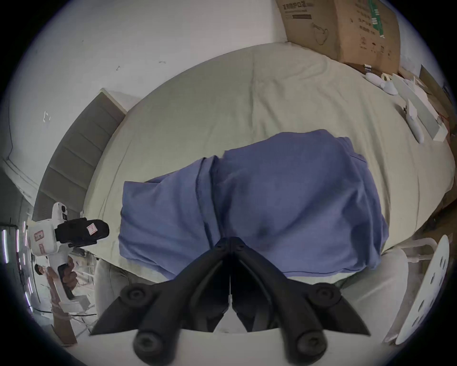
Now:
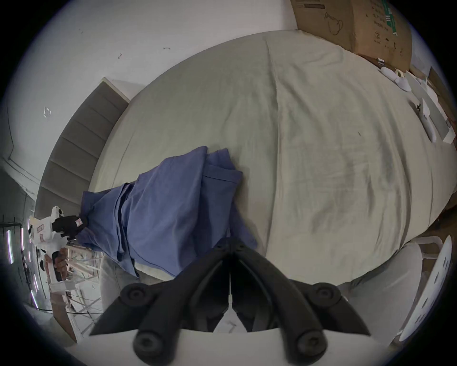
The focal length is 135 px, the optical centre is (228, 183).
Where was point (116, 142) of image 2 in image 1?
[113, 154]
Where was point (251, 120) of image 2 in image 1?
[228, 137]
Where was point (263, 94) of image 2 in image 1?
[241, 111]
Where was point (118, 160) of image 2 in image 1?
[114, 171]
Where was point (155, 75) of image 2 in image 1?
[151, 87]
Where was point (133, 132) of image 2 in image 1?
[129, 145]
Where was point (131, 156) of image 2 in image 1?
[126, 168]
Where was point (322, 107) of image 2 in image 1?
[295, 121]
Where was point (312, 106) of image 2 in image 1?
[285, 121]
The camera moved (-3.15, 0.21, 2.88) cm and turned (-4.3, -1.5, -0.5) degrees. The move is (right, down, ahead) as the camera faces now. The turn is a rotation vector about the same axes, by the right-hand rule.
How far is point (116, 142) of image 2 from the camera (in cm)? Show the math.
Match in image 1: (113, 154)
Lens distortion: too large to triangulate
Estimated depth ≈ 47.8 cm
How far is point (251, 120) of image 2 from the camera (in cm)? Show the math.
Match in image 1: (228, 137)
Lens distortion: too large to triangulate
Estimated depth ≈ 20.8 cm
